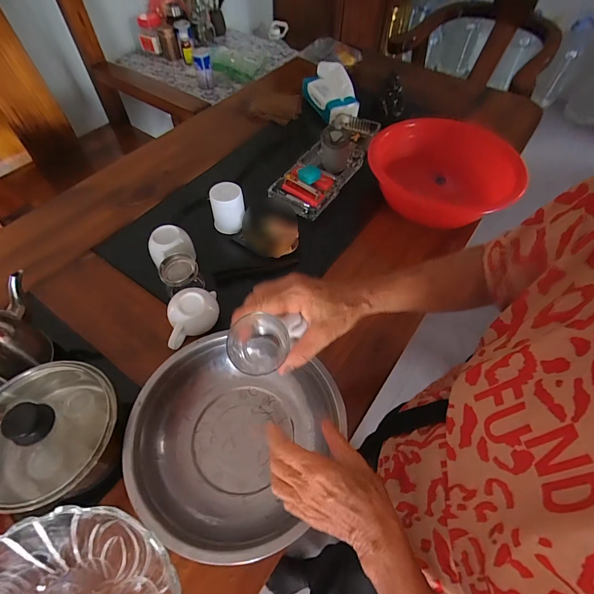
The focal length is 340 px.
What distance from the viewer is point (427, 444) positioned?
13.94 inches

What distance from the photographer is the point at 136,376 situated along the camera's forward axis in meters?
0.515

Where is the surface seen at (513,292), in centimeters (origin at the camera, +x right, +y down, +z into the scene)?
(21.6, -0.4, 34.2)

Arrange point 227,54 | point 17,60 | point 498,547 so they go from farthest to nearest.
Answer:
point 227,54, point 17,60, point 498,547

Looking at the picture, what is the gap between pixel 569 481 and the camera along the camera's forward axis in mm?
209

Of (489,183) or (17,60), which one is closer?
(489,183)

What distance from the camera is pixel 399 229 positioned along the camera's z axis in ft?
2.304

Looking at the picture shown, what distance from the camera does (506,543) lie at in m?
0.233

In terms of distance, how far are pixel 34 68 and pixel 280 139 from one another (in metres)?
0.904

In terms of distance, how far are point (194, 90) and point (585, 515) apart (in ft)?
4.895

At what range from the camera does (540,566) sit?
0.211 metres

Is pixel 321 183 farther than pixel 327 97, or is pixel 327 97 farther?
pixel 327 97

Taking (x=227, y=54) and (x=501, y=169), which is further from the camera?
(x=227, y=54)

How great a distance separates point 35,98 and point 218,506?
1387mm

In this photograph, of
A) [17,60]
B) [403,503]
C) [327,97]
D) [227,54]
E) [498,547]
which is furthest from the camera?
[227,54]

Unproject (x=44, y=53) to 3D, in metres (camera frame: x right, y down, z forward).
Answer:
(-0.838, -0.808, 1.139)

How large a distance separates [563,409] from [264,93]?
3.210 ft

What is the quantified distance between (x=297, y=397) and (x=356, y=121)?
0.753 meters

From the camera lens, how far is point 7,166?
51.27 inches

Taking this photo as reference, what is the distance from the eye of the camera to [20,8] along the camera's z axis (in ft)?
3.371

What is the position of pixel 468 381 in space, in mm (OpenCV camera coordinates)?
(151, 74, 302)

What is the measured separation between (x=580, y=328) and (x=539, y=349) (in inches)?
1.29

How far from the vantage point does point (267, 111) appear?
91.4cm
